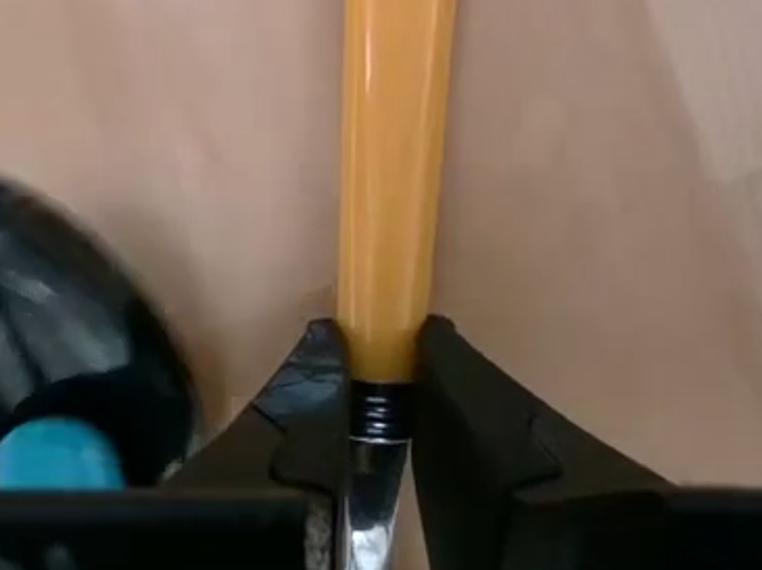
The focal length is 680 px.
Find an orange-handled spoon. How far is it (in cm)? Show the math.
Location: (401, 113)
Endpoints: (341, 235), (432, 238)
Span in the image = √((432 − 341)² + (238 − 235)²) = 91 px
Real span ≈ 1.4 cm
Depth = focal length × real span ÷ span in the image = 680 × 1.4 ÷ 91 = 10.5 cm
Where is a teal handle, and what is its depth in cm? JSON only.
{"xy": [57, 456], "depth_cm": 9.9}
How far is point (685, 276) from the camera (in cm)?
10.4
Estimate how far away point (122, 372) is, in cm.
9.5
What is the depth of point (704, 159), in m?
0.104
